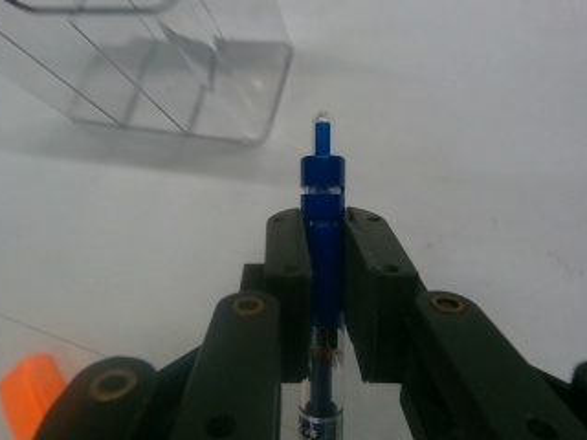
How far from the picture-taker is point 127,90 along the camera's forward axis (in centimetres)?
16.8

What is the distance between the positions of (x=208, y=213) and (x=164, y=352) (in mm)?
65

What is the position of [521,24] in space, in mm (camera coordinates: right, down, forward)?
(101, -86, 176)

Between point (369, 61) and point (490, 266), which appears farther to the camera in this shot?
point (369, 61)

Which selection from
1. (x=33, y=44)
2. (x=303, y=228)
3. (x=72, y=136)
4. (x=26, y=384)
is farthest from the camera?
(x=72, y=136)

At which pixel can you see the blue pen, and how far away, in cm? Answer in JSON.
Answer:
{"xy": [321, 184], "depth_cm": 10.2}

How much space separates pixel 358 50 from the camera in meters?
0.193

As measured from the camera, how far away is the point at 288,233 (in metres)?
0.093

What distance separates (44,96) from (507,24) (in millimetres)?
225

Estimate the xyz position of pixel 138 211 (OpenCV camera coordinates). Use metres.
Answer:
(-0.078, -0.004, 0.199)

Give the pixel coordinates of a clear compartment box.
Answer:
(177, 83)

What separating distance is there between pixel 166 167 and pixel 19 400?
12.2 centimetres

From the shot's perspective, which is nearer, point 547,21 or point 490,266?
point 490,266

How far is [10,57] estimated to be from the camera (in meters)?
0.165

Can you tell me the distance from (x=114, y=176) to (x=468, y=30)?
0.616 feet

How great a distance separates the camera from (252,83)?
6.56 inches

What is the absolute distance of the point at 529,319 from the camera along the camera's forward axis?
143 mm

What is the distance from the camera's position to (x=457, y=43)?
0.181 meters

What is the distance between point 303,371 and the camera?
0.078 metres
